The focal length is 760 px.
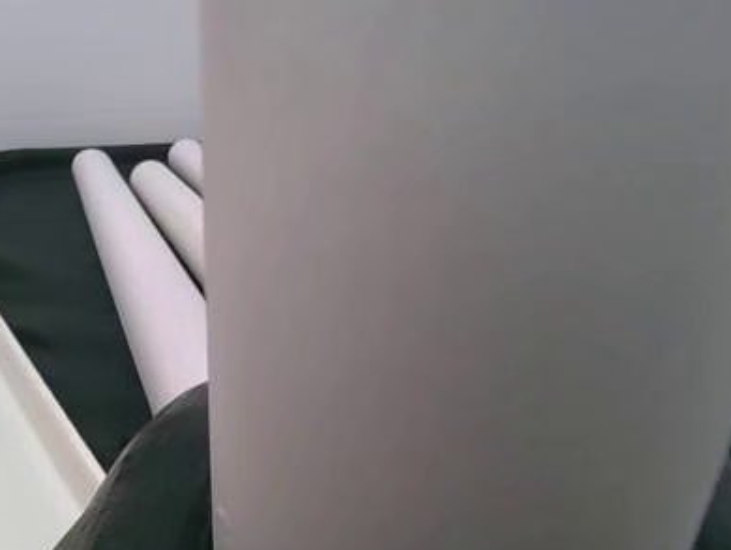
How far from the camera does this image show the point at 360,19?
0.162 ft

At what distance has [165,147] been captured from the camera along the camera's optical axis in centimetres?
54.0

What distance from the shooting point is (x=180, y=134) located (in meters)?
0.564

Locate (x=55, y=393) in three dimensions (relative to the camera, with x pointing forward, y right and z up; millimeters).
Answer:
(245, -103, -39)

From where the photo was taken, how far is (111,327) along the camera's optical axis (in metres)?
0.293

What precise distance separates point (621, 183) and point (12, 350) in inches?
9.86

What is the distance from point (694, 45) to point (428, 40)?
16 mm

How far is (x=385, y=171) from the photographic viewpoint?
5.2 cm

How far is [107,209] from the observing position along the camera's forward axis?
376mm

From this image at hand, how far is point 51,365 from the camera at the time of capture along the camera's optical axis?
263 mm

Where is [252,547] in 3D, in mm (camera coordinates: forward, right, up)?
(54, -8, -20)

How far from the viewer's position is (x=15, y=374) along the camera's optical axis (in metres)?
0.249

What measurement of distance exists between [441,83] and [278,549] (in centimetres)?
3.4

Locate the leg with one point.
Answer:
(495, 312)
